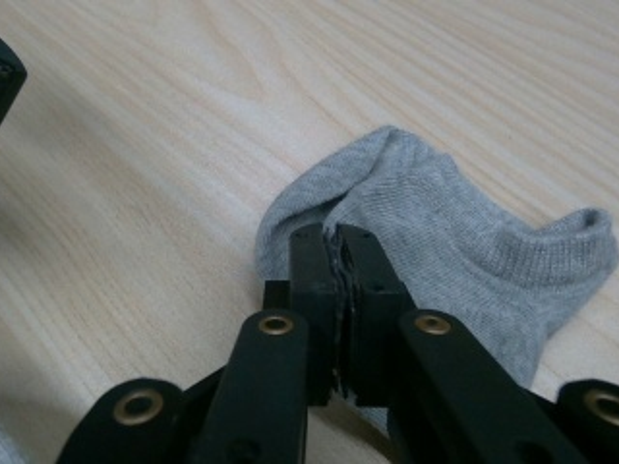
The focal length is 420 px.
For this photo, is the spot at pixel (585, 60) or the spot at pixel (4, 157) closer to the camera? the spot at pixel (4, 157)
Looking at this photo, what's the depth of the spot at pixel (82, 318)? 11.1 centimeters
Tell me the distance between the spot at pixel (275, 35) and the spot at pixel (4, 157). 10.6 centimeters
